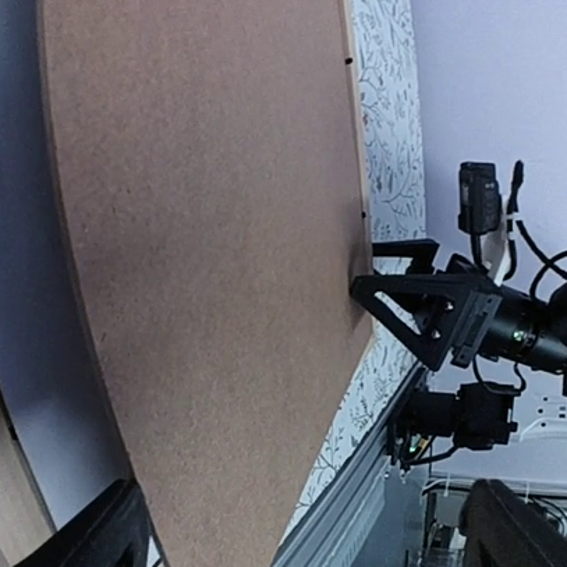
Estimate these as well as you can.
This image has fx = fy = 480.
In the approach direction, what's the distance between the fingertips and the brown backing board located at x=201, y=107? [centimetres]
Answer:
Around 10.8 cm
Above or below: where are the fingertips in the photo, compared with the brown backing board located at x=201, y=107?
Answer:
Below
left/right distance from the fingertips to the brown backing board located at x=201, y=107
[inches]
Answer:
Left 1.5 in
